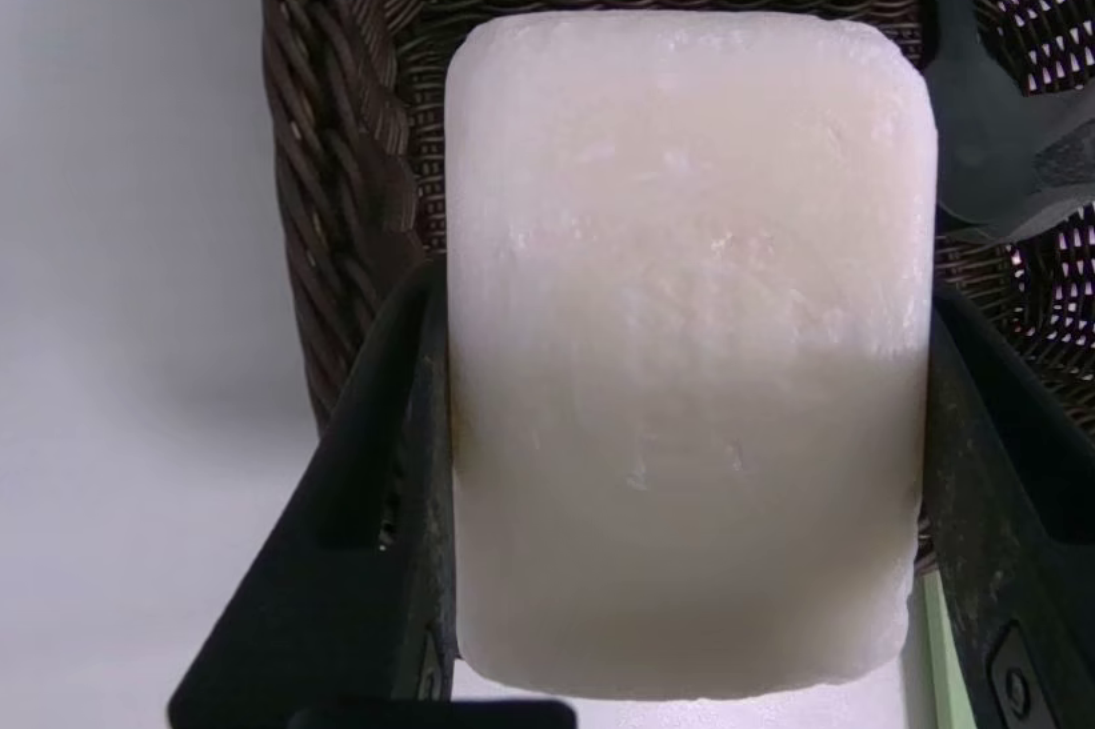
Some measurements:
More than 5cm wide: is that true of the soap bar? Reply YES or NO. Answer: YES
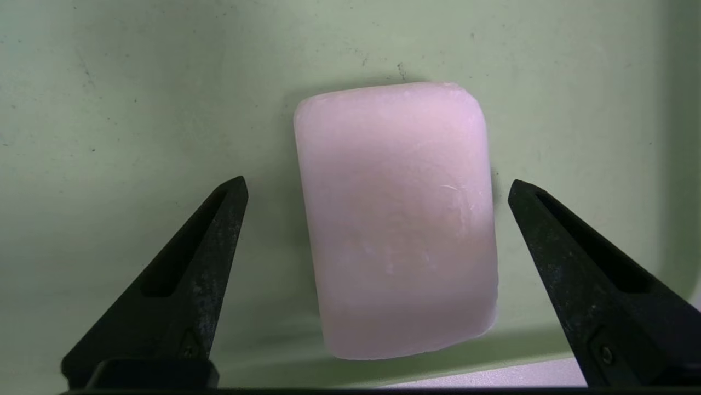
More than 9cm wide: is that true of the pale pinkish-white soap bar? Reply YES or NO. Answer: NO
